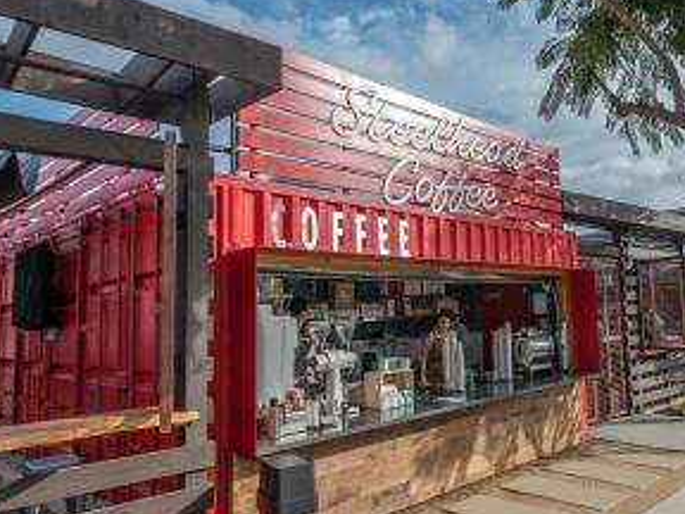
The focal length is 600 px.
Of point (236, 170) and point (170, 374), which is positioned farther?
point (236, 170)

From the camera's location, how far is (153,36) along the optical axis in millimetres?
3895

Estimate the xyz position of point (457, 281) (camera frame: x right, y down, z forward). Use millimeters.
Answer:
(1764, 369, 8732)

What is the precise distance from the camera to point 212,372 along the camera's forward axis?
4.94 meters

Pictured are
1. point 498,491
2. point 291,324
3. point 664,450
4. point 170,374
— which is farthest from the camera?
point 664,450

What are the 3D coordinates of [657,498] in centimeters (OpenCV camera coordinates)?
(329, 251, 580)

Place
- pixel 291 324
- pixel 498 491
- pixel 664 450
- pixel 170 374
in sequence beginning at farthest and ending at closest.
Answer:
pixel 664 450 → pixel 498 491 → pixel 291 324 → pixel 170 374

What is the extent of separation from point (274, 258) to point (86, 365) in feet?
8.05

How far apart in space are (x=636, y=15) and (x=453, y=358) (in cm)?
459

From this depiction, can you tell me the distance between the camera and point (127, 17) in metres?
3.81

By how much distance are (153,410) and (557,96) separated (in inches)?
145

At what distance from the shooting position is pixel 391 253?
5.99 metres

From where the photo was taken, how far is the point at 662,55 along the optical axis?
3200 mm

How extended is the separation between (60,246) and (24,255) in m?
0.37

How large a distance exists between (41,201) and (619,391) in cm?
942

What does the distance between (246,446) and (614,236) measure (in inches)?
320

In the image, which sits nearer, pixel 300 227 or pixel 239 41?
pixel 239 41

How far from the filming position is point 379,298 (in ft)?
26.3

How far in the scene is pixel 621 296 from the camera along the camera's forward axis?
32.7 feet

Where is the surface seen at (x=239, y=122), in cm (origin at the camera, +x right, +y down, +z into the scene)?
(-85, -117, 542)

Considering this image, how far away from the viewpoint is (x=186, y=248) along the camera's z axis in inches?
173

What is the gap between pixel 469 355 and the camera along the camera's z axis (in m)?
8.51

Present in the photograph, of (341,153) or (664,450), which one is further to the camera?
(664,450)
